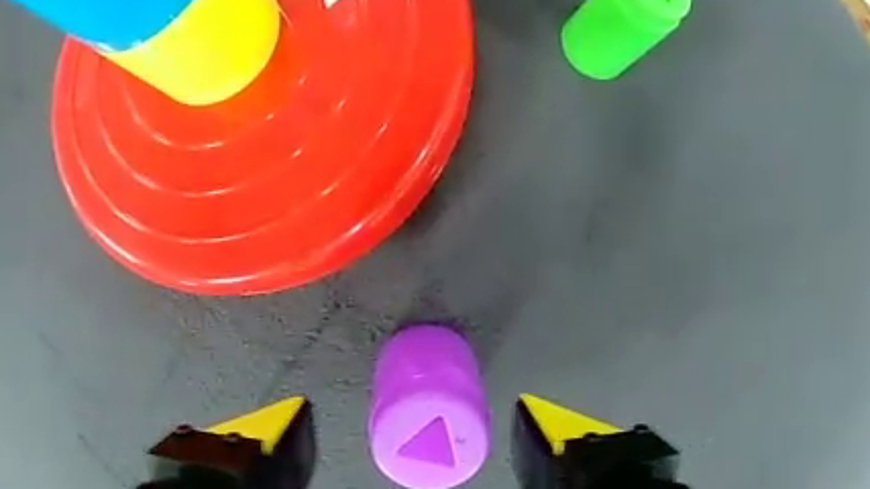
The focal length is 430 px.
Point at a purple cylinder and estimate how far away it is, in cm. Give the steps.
Location: (432, 420)
Endpoints: (371, 409), (490, 409)
Apparent span = 490 - 371 = 119 px
Actual span ≈ 3.1 cm
Depth = focal length × actual span / apparent span = 430 × 3.1 / 119 = 11.2 cm
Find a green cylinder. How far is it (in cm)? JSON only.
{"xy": [640, 3], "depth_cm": 9.5}
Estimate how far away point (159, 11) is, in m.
0.072
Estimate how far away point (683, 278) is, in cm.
15.2
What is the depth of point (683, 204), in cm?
14.9
